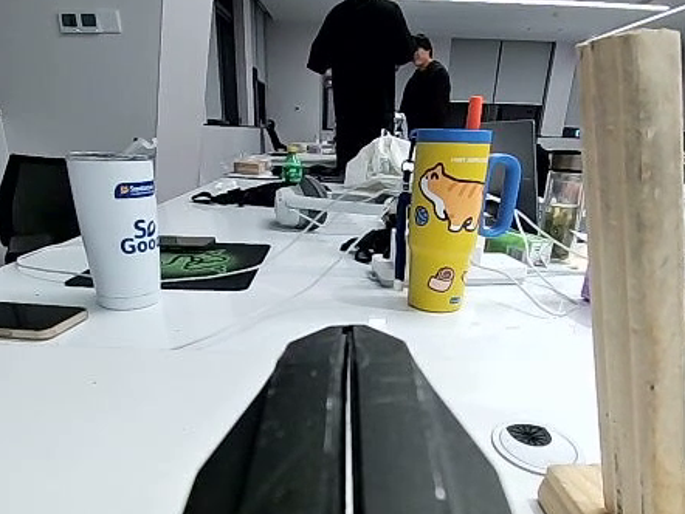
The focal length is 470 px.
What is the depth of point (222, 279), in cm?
66.7
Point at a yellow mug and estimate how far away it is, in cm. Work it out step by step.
Pixel: (453, 161)
Opposite edges: (454, 311), (470, 130)
Apparent size = √((470 − 454)² + (311 − 130)²) = 182 px
Physical size ≈ 20.8 cm
Distance from the camera = focal length × physical size / apparent size = 470 × 20.8 / 182 = 53.7 cm
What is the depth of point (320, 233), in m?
1.011
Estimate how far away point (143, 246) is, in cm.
53.3
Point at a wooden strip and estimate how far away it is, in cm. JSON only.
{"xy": [629, 71], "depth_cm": 15.3}
